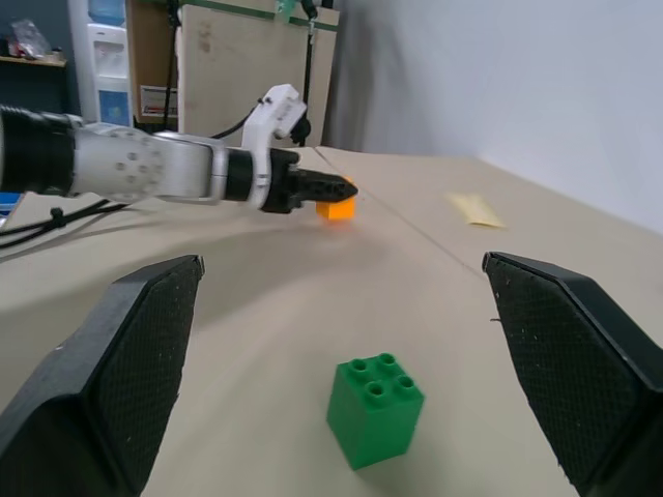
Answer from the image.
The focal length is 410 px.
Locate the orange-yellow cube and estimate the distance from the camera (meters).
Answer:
334,207, 0.437 m
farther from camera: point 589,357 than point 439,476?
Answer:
nope
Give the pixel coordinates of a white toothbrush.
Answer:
not visible
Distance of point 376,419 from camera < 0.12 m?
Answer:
nope
